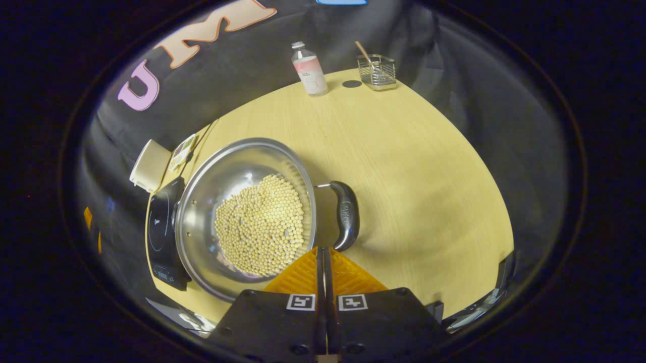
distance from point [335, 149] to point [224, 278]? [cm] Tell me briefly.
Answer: Around 31.8 centimetres, point to point.
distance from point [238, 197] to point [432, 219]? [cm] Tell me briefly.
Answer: Around 32.1 centimetres, point to point.
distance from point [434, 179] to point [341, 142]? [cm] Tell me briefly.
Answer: Around 17.4 centimetres, point to point.
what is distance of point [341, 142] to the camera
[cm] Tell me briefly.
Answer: Depth: 28.1 centimetres.
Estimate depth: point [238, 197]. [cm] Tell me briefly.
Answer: Around 26.9 centimetres.
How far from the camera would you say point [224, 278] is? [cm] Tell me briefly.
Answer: 18.5 centimetres from the camera.
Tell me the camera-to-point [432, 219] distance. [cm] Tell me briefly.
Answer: 18.8 centimetres, roughly.
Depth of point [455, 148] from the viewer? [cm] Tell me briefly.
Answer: 21.9 centimetres, roughly.
